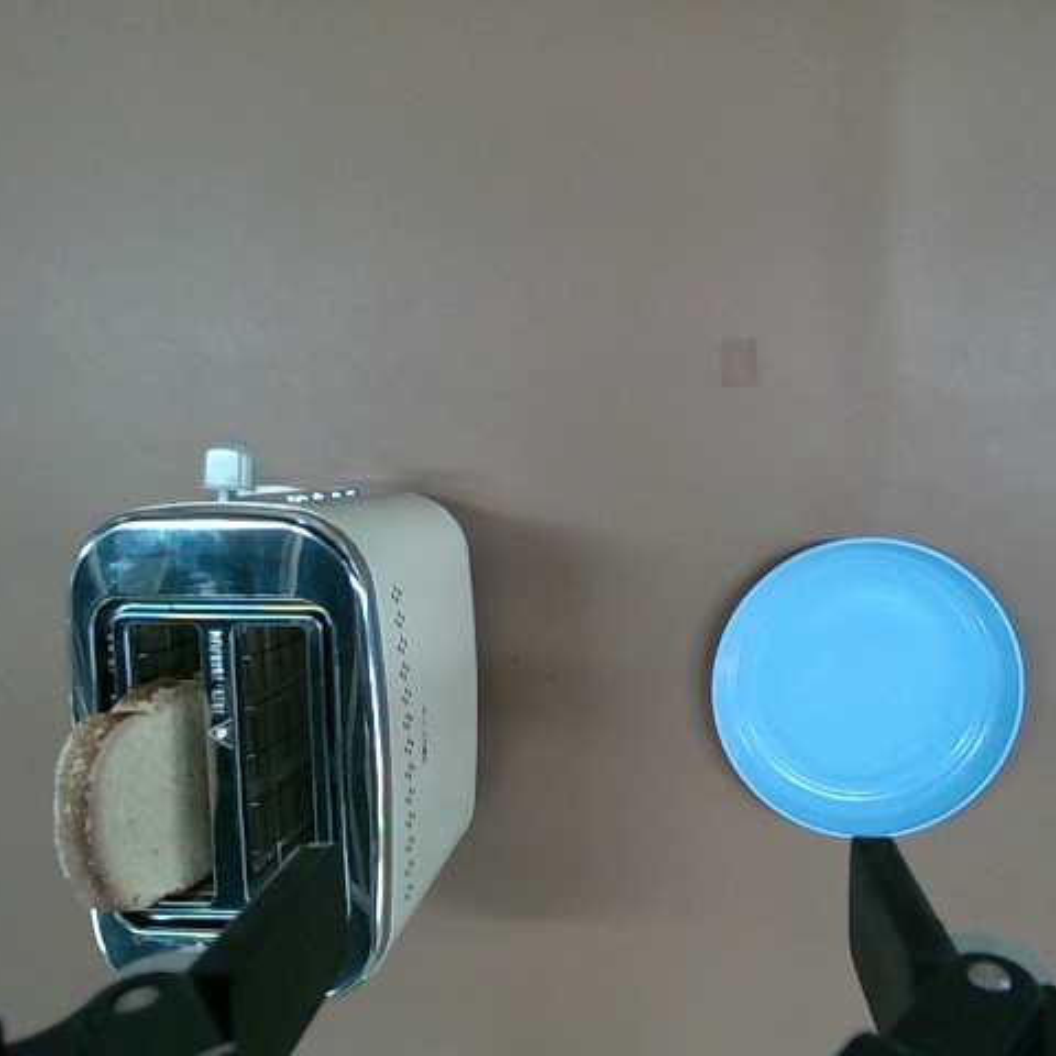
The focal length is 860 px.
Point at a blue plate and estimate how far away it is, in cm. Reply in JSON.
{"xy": [867, 661], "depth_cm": 56.0}
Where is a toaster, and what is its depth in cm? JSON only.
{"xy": [315, 606], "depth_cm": 39.3}
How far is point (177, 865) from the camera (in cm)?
40.7
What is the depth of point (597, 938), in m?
0.596
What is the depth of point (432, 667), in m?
0.472
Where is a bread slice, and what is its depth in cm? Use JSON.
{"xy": [135, 797], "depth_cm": 38.4}
